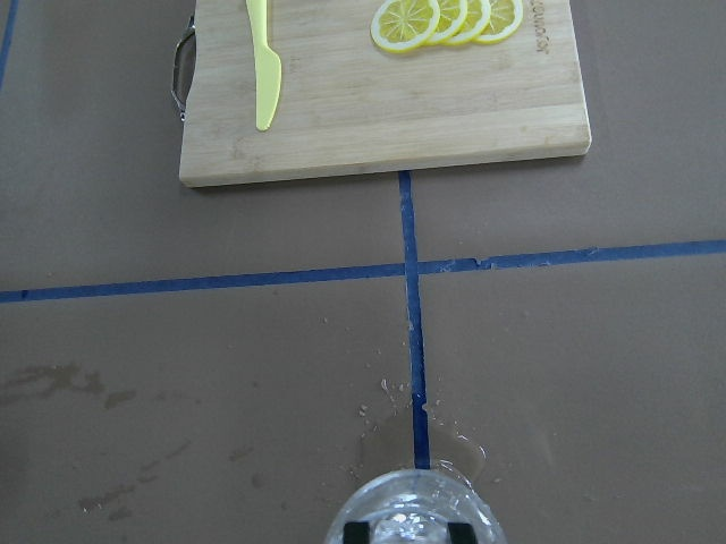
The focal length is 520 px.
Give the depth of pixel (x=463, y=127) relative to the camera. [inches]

It's about 16.2 inches away.

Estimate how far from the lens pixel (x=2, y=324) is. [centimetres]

44.3 centimetres, roughly.

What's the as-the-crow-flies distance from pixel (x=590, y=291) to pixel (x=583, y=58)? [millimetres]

It comes to 199 millimetres.

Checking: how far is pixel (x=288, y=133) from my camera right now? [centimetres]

Around 43.4 centimetres.

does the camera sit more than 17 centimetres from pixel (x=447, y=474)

yes

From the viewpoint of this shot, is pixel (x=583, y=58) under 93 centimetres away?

yes

